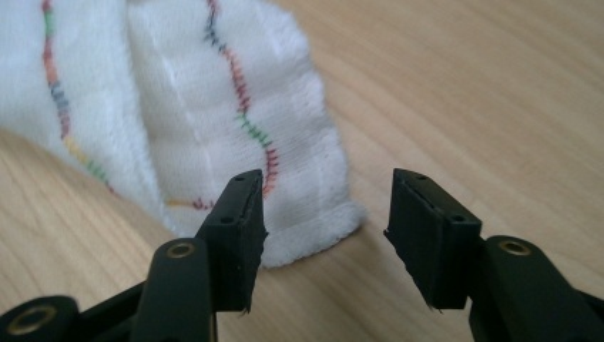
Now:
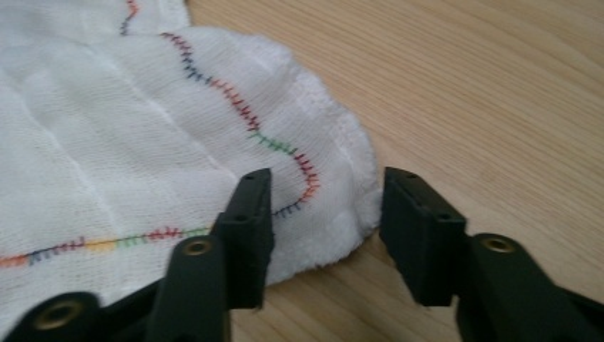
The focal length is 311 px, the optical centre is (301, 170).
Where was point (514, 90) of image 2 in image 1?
[551, 96]
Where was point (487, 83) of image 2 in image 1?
[527, 88]
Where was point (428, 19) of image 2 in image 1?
[476, 23]
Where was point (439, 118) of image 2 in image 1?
[484, 115]
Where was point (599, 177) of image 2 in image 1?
out of view
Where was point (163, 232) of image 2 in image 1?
hidden
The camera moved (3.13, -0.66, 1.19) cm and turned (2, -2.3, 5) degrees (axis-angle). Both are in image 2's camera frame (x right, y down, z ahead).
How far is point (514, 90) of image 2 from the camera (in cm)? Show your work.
Same point in image 1: (551, 96)
Lens distortion: small
Corrected for the turn = (551, 96) rotated by (-2, 2.3, -5) degrees = (563, 83)
Shift in x = 563 - 514 = 49 px
Pixels from centre = 563 - 301 = 262 px
Depth = (focal length * move right - pixels from centre * move ahead) / shift = (311 * 3.13 - 262 * 1.19) / 49 = (973.43 - 311.78) / 49 = 661.65 / 49 = 13.5 cm
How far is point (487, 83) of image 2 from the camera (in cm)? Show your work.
Same point in image 1: (527, 88)
Lens distortion: small
Corrected for the turn = (527, 88) rotated by (-2, 2.3, -5) degrees = (536, 77)
Shift in x = 536 - 487 = 49 px
Pixels from centre = 536 - 301 = 235 px
Depth = (focal length * move right - pixels from centre * move ahead) / shift = (311 * 3.13 - 235 * 1.19) / 49 = (973.43 - 279.65) / 49 = 693.78 / 49 = 14.2 cm
